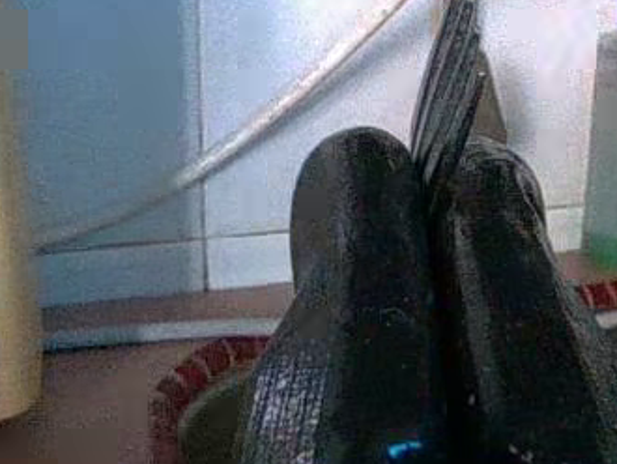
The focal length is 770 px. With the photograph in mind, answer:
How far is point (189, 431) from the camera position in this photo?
37.4 cm

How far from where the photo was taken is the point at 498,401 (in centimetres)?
6.0

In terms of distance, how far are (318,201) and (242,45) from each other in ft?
1.32

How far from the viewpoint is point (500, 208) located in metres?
0.08

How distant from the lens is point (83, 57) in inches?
17.48

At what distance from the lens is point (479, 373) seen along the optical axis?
0.06 meters

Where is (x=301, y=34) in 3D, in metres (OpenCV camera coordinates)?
(-0.004, -0.128, 0.476)

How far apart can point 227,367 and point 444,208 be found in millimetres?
351

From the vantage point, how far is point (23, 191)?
0.34 meters

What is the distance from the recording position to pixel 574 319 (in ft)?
0.21

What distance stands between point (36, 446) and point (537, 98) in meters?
0.40

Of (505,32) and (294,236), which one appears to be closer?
(294,236)

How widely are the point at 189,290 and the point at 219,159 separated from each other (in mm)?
89

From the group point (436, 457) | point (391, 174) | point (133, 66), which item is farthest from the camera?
point (133, 66)

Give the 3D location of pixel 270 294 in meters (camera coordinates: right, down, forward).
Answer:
(-0.024, 0.040, 0.495)

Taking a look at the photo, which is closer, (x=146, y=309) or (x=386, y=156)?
(x=386, y=156)

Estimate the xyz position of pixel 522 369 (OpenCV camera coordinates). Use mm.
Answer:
(18, 11, 61)

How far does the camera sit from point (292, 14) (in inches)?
18.58

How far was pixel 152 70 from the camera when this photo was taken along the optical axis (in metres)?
0.46

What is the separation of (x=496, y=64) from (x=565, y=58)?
0.197 feet

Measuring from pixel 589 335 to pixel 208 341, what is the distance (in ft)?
1.26

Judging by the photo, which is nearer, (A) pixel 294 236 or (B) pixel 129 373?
(A) pixel 294 236

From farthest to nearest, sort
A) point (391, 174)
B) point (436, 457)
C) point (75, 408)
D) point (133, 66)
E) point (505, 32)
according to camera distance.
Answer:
point (505, 32) → point (133, 66) → point (75, 408) → point (391, 174) → point (436, 457)
